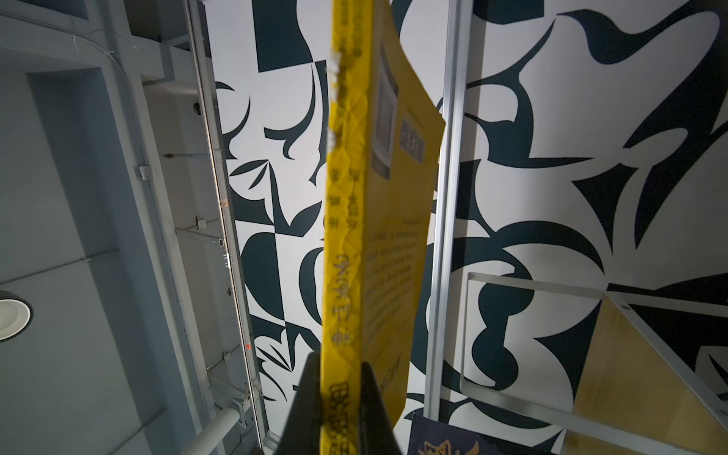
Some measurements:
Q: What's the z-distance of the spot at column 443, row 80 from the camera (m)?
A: 0.395m.
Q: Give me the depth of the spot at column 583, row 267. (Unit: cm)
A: 38.3cm.
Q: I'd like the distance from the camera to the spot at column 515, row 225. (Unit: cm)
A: 40.9cm.
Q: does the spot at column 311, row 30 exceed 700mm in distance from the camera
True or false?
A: False.
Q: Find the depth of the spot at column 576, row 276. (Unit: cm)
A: 39.0cm.
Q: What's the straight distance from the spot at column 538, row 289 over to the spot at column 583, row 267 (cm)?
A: 6.8cm.
